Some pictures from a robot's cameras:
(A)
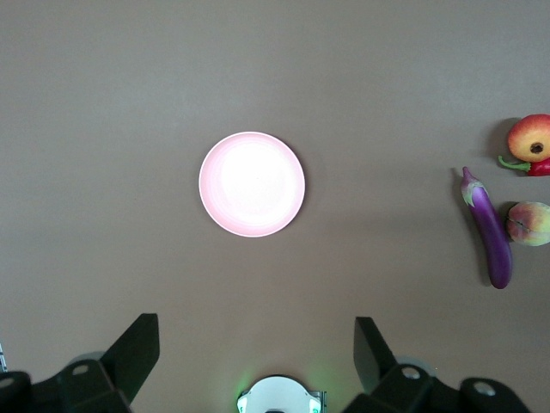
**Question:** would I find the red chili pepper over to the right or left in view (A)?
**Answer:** Right

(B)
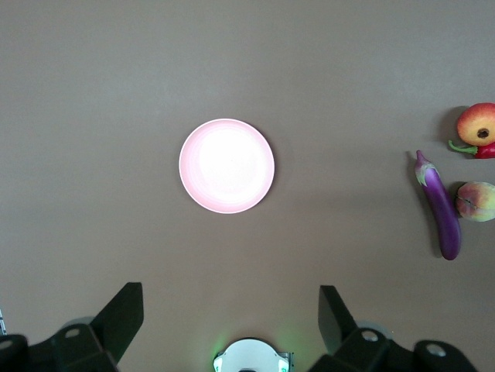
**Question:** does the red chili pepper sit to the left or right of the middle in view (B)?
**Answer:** Right

